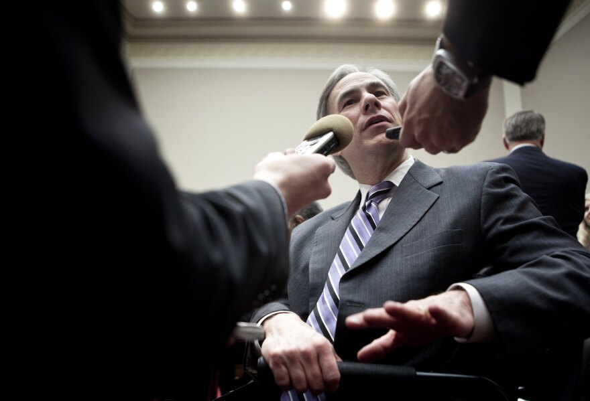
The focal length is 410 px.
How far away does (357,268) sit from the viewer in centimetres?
108

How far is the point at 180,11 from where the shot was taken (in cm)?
529

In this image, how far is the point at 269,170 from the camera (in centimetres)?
61

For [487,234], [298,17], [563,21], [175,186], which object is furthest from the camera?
[298,17]

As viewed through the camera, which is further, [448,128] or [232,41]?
[232,41]

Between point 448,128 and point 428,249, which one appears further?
point 428,249

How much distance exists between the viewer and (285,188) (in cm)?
59

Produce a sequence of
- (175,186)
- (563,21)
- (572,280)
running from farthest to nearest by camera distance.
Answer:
1. (563,21)
2. (572,280)
3. (175,186)

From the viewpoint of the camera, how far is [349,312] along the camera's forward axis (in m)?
1.04

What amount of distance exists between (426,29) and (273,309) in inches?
205

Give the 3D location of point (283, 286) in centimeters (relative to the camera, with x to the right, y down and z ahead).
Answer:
(-1, 12, 55)

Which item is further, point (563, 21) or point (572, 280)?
point (563, 21)

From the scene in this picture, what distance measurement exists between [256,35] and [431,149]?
197 inches

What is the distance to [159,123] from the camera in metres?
5.33

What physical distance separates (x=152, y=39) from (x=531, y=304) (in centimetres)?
577

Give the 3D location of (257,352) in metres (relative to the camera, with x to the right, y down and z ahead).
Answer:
(-0.09, 0.37, 1.01)

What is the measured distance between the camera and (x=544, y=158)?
2410 millimetres

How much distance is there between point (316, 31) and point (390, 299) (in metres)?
5.00

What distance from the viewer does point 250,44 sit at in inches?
215

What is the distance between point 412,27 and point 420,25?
11 cm

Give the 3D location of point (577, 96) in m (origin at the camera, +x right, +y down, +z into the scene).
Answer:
(2.91, -1.08, 4.26)

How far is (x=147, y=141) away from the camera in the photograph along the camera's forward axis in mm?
373

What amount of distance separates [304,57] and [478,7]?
16.4 ft
